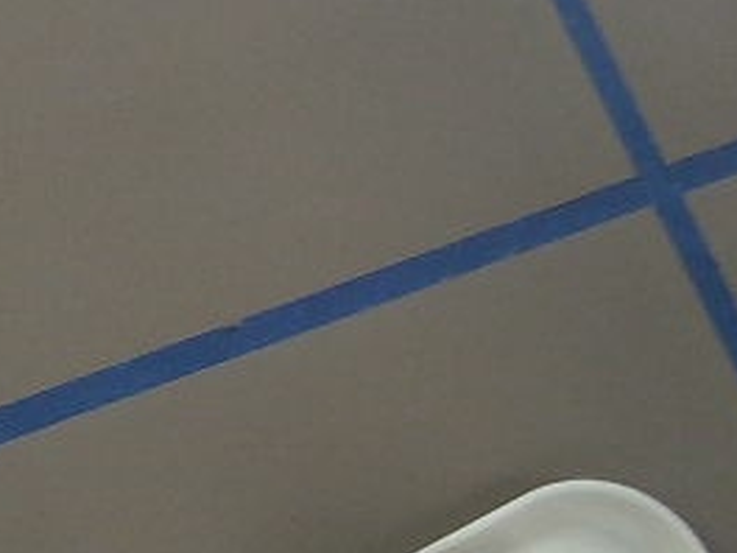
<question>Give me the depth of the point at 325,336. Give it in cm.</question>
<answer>36.7 centimetres</answer>
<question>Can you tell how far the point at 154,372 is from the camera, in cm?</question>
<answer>35.9 centimetres</answer>
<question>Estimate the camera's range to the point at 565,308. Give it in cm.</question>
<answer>37.5 centimetres</answer>
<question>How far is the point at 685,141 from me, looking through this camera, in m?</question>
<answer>0.394 metres</answer>
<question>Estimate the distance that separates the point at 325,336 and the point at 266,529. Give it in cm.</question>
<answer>5.6 centimetres</answer>
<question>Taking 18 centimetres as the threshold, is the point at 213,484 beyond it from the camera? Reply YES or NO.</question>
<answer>YES</answer>
